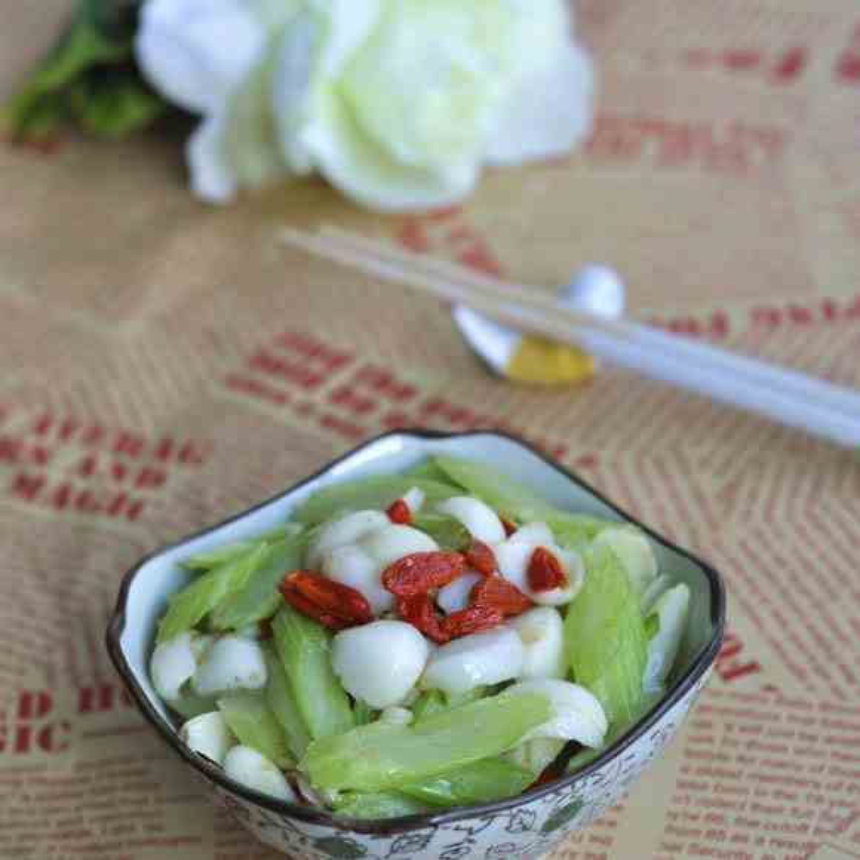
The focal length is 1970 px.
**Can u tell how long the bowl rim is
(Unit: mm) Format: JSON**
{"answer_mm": 114}

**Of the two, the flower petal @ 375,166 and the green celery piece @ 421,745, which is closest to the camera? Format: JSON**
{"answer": "green celery piece"}

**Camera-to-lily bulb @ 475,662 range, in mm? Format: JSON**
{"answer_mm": 380}

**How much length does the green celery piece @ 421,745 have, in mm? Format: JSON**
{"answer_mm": 47}

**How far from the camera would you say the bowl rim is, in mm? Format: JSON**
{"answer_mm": 358}

